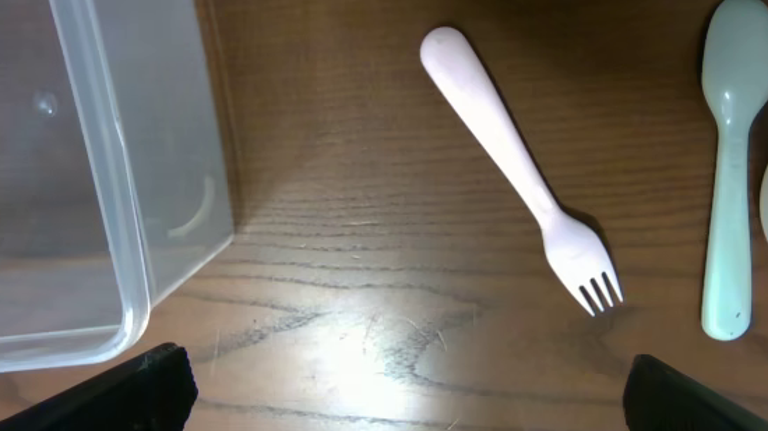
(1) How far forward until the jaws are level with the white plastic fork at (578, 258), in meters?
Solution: 0.119 m
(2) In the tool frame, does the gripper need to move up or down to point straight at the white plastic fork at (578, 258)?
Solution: down
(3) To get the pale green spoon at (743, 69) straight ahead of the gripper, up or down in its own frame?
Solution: up
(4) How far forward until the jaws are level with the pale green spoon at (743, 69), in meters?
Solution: 0.131 m
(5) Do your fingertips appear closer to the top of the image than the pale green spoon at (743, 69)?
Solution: no
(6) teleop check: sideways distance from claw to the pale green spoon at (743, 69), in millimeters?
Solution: right: 145 mm
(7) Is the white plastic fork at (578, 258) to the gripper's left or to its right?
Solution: right
